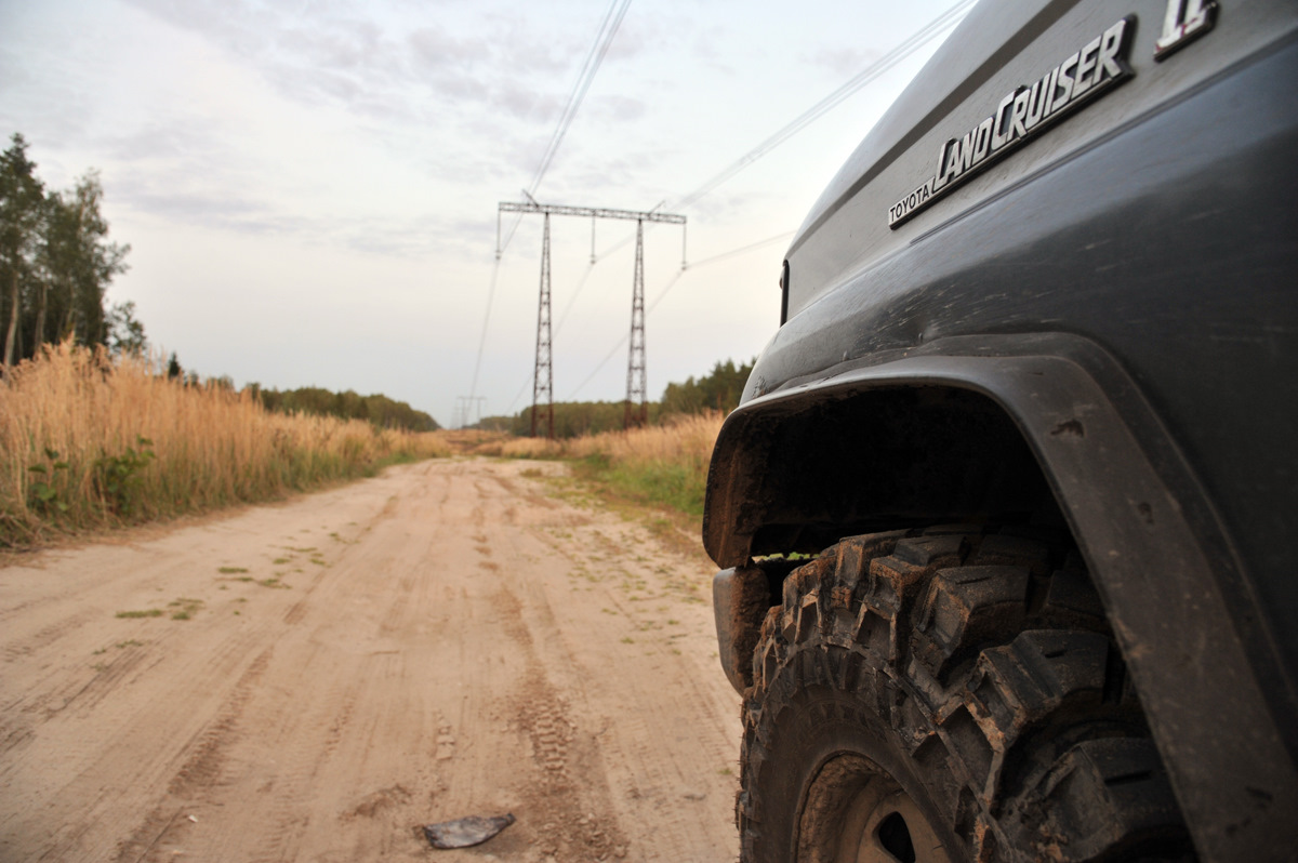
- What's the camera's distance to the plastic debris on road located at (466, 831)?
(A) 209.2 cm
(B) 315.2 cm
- A
